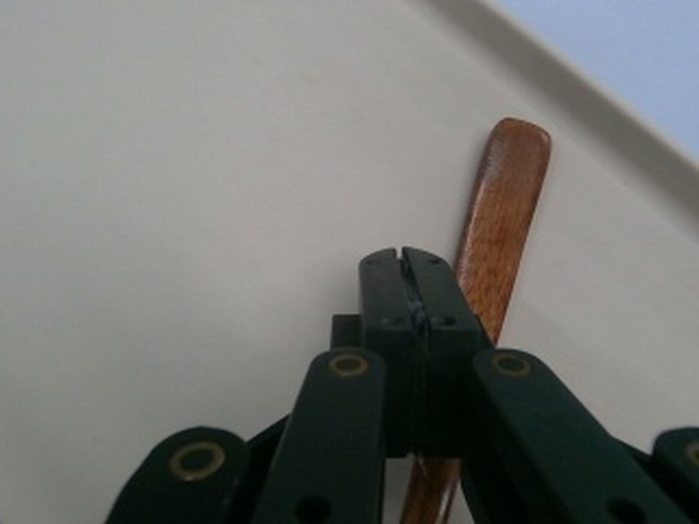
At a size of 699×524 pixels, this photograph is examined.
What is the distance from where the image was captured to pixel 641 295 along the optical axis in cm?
11.4

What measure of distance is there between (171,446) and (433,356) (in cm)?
3.9

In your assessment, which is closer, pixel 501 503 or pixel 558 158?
pixel 501 503

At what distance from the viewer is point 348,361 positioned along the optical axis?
7.2cm

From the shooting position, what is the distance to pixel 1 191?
0.13 meters

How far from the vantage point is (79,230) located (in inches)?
4.99

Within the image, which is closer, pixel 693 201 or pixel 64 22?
pixel 693 201

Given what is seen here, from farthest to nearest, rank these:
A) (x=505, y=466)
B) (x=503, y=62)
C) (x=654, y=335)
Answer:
(x=503, y=62), (x=654, y=335), (x=505, y=466)

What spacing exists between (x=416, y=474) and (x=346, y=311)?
0.04 metres

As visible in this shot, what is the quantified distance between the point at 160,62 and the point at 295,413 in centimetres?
12.6

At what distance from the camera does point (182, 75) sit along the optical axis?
142 mm

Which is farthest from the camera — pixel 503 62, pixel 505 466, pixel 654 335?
pixel 503 62

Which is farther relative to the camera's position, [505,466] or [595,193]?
[595,193]

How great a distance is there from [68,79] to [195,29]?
0.04 metres

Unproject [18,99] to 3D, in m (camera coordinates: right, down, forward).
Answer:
(-0.098, -0.048, 0.142)

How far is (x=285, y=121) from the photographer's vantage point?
0.442ft

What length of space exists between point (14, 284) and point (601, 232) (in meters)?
0.15

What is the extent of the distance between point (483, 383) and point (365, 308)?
0.92 inches

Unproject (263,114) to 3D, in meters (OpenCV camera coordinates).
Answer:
(-0.024, -0.042, 0.136)

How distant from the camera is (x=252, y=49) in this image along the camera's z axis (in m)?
0.14

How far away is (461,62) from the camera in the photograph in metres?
0.14

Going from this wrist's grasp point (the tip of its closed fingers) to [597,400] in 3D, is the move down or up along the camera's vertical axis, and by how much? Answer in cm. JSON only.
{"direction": "down", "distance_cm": 2.5}

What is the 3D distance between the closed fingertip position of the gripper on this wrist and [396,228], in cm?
1.9

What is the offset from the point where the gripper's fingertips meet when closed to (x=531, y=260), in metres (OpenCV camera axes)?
(0.035, -0.007, 0.006)

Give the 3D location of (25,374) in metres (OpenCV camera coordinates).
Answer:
(-0.078, 0.027, 0.115)

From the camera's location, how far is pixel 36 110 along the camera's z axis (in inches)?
5.51

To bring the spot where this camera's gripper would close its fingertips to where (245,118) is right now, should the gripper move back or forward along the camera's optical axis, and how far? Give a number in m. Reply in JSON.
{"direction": "forward", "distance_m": 0.023}
